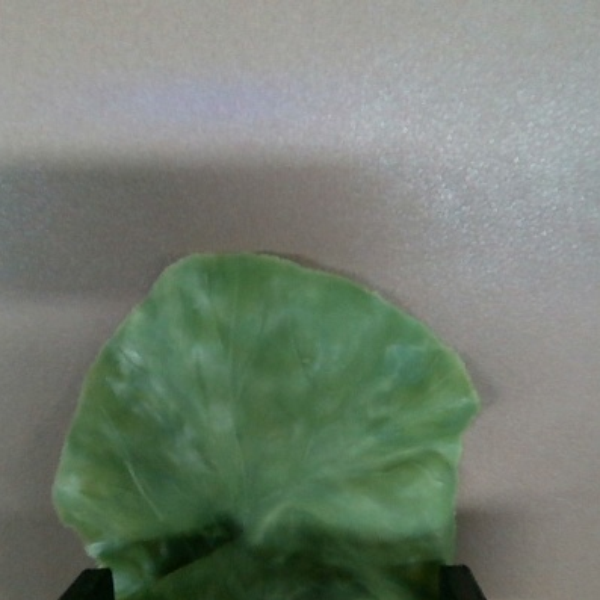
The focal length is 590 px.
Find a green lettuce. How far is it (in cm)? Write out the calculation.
Pixel: (257, 469)
Opposite edges: (59, 467), (454, 533)
Size in pixels = sqrt((454 - 59)^2 + (533 - 467)^2) = 400 px
Real size: about 10.1 cm
Distance from the camera = focal length * real size / size in pixels = 590 * 10.1 / 400 = 14.9 cm
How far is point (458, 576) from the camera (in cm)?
14.0
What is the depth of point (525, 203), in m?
0.135
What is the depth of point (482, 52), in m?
0.127
